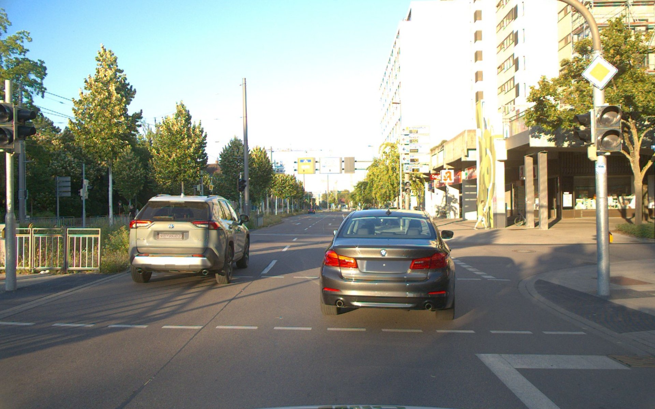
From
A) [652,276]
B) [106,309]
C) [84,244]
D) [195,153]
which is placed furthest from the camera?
[195,153]

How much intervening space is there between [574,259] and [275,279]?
9.40 metres

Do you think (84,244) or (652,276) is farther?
(84,244)

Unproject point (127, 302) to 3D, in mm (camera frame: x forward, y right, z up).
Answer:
(8703, -3247, -1527)

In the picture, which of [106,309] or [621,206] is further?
[621,206]

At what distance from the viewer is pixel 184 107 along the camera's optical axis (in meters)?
28.2

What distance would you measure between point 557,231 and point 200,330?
24.8 metres

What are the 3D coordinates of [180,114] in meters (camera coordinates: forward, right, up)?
(28.22, -7.81, 4.22)

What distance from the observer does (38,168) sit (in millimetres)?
60487

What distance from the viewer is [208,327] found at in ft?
23.1

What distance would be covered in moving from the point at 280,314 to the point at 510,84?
73.4 meters

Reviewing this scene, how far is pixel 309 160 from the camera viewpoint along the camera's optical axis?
68255mm

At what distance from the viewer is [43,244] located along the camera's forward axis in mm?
13898

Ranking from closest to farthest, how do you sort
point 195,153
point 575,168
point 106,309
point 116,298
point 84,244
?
point 106,309 < point 116,298 < point 84,244 < point 195,153 < point 575,168

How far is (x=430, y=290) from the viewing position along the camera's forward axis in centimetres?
652

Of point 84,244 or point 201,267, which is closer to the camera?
point 201,267

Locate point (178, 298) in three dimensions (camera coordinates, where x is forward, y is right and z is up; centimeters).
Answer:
(907, -254, -153)

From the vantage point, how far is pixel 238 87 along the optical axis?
38.1 meters

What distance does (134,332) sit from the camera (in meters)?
6.72

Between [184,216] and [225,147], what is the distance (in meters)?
34.7

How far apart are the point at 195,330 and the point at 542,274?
8667 mm

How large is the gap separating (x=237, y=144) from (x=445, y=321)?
39.7 meters

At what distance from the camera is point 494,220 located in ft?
114
